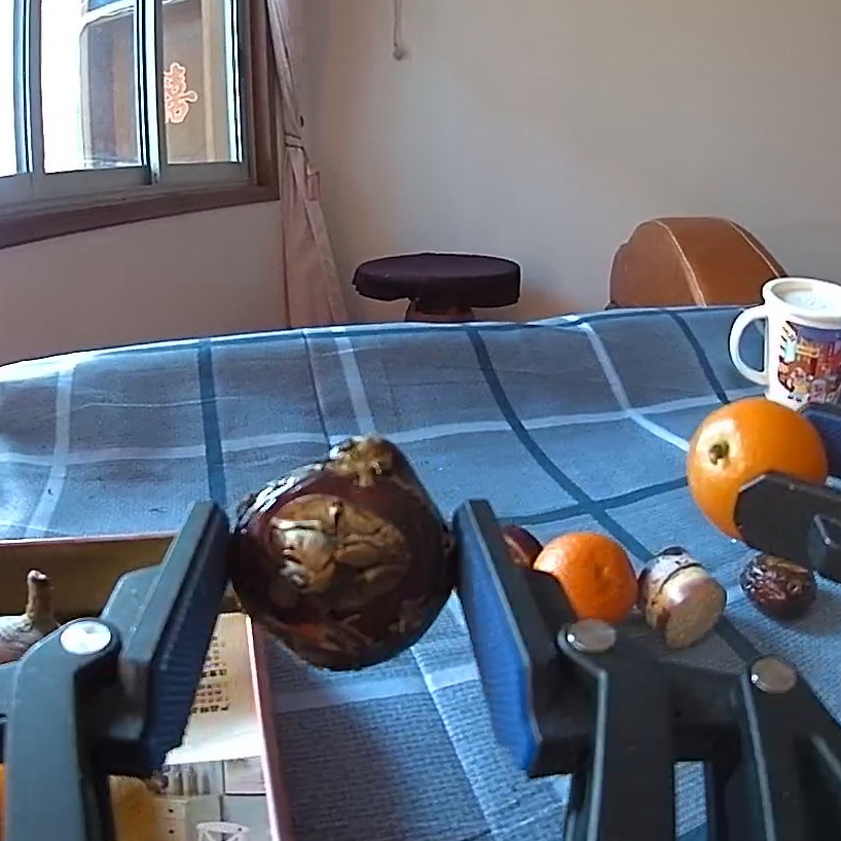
Question: Subtracting the camera distance of the small orange fruit at pixel (593, 570) from that of the dark wrinkled fruit at pixel (342, 551), is the result positive or negative?
a. positive b. negative
Answer: b. negative

Question: In image pixels, stepping by dx = x of the dark wrinkled fruit at pixel (342, 551) minus x of the printed mug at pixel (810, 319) moves you which way, left or right?
a. right b. left
Answer: b. left

Question: Which direction, right or left, is a sideways-moving arm going if it passes over the small orange fruit at pixel (593, 570) before the printed mug?
a. right b. left
Answer: a. right

Question: Suppose an object were set at the exact midpoint of the small orange fruit at pixel (593, 570) and the dark wrinkled fruit at pixel (342, 551). Would it show up left of the small orange fruit at pixel (593, 570) in the image?
a. no b. yes
Answer: b. yes

Question: If a torch held at the camera lights two identical objects, which ends up lit more strongly, the dark wrinkled fruit at pixel (342, 551) or the printed mug?
a. the printed mug b. the dark wrinkled fruit
Answer: b. the dark wrinkled fruit

